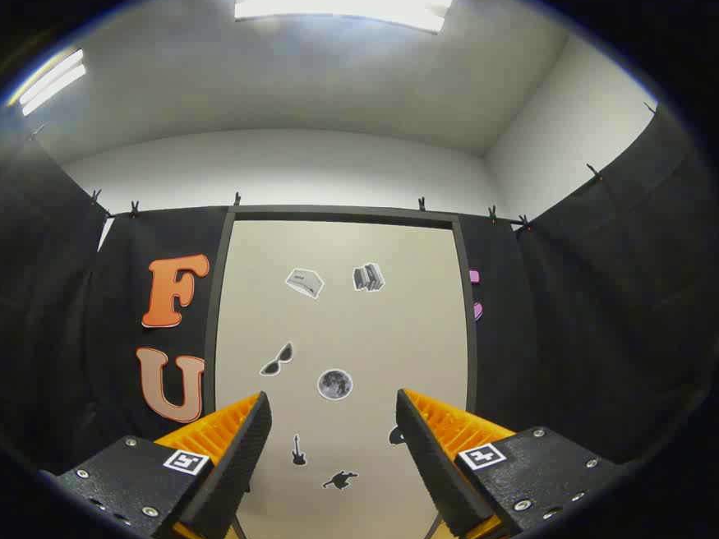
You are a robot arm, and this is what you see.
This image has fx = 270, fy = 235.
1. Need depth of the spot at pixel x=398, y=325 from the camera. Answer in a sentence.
In camera coordinates, the spot at pixel x=398, y=325 has a depth of 330 mm.
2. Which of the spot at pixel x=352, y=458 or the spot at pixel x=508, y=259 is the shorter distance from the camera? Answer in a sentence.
Depth-wise, of the spot at pixel x=352, y=458 and the spot at pixel x=508, y=259, the nearer is the spot at pixel x=352, y=458.
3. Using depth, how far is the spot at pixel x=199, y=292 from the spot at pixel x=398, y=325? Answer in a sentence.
The real-world distance between the spot at pixel x=199, y=292 and the spot at pixel x=398, y=325 is approximately 715 mm.
